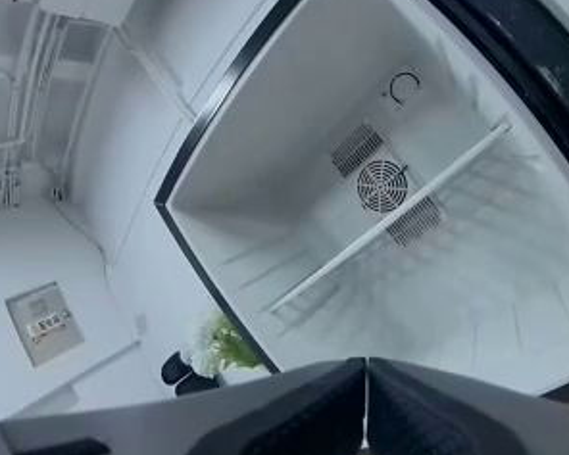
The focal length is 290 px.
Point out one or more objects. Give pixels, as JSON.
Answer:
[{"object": "shelf", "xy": [393, 217]}]

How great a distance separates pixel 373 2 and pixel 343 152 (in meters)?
0.24

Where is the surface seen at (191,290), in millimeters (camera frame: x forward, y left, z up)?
(1828, 585, -389)

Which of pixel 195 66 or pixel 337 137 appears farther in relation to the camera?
pixel 195 66

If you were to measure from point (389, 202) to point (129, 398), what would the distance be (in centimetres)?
259.3

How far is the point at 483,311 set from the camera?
35.7cm

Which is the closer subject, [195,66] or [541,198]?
[541,198]

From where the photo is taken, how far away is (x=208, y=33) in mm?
1365

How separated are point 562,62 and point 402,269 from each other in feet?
1.25

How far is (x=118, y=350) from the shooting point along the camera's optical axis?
7.443 ft

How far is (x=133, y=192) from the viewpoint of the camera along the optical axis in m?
2.01

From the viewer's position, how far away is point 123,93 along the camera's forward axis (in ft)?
6.14

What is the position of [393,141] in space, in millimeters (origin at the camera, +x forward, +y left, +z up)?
(386, -153, 127)

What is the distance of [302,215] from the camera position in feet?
1.68

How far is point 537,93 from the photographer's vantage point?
0.11 meters

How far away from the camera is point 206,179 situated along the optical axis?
15.10 inches

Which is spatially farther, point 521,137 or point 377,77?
point 377,77

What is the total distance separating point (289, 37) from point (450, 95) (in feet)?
0.76
